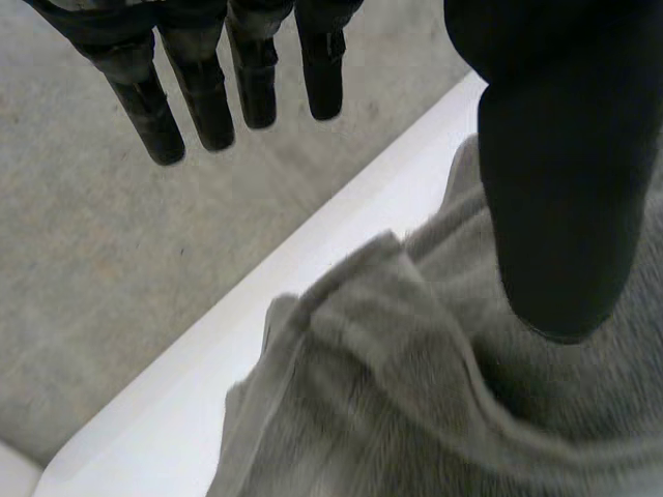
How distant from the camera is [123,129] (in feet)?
1.95

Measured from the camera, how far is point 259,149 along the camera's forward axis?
2.220 feet

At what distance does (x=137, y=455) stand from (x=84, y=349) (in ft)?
0.72

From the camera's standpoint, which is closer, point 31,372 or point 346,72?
point 31,372

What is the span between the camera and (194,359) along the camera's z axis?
559 mm

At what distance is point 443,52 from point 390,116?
181 millimetres

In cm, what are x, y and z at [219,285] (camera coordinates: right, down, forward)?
(-18.7, 5.5, 67.3)

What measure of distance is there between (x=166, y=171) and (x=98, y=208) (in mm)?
110

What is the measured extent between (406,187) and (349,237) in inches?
4.25

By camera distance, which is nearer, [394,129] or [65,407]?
[65,407]

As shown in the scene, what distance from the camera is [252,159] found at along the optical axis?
673 mm

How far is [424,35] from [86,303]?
754 millimetres

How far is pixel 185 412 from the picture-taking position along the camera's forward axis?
46.9 cm

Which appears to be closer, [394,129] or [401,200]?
[401,200]

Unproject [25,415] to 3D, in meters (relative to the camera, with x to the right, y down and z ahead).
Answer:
(-0.442, 0.236, 0.580)

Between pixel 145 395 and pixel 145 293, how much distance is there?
152 mm

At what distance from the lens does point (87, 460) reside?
0.52m

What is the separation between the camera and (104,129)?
0.58 meters

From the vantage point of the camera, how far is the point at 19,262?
1.832ft

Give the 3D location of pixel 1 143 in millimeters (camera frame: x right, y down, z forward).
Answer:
(-441, -145, 538)

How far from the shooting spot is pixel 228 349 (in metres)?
0.53
